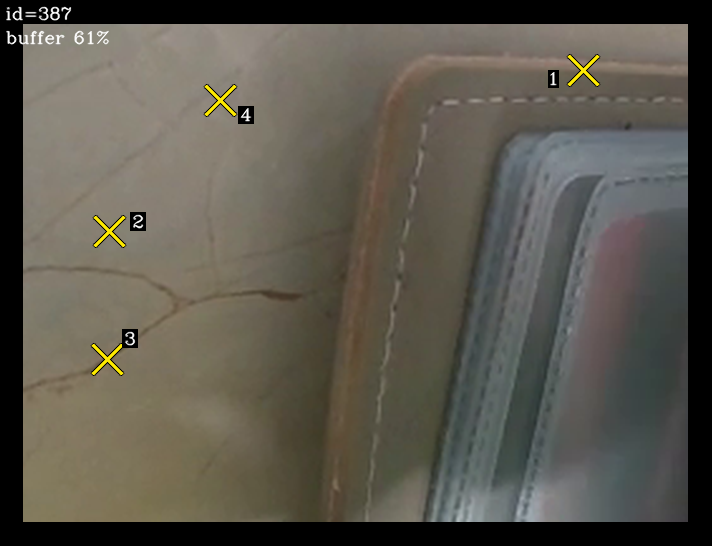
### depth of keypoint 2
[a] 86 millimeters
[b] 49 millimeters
a

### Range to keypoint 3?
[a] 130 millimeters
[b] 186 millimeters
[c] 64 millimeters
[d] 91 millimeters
d

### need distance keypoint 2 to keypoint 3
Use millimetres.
12 millimeters

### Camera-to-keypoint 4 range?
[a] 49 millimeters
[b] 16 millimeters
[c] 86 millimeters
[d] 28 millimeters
c

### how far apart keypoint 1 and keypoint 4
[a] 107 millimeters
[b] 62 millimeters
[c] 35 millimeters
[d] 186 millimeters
c

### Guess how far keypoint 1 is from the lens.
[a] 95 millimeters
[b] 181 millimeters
a

